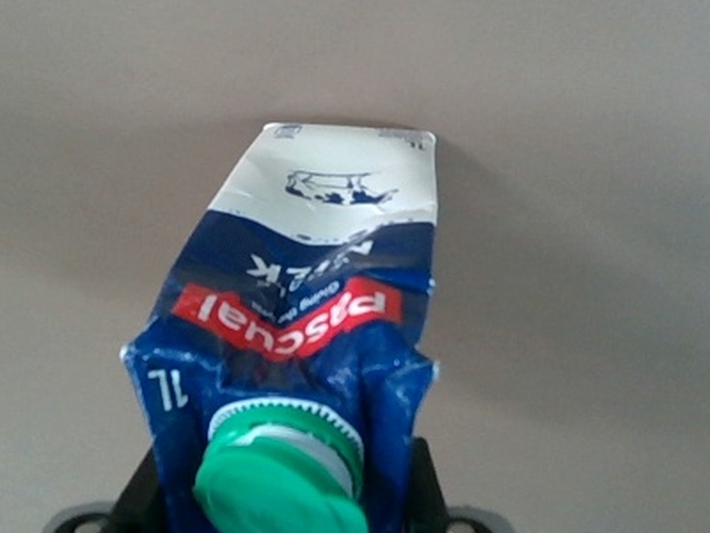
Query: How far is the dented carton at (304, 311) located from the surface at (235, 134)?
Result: 0.182 metres
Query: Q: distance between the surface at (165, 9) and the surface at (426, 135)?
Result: 0.125 metres
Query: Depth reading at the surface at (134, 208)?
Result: 0.328 metres
